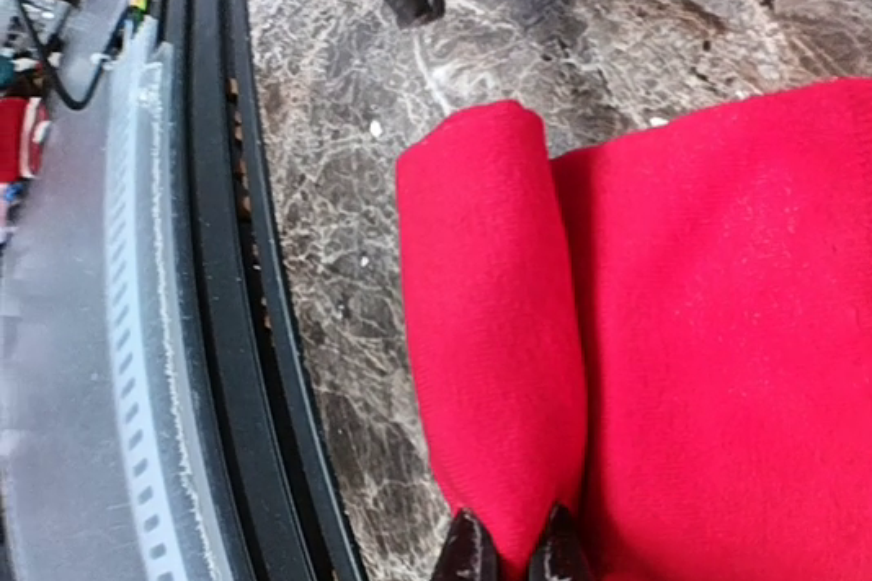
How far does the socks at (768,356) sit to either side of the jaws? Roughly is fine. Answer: right: 3 cm
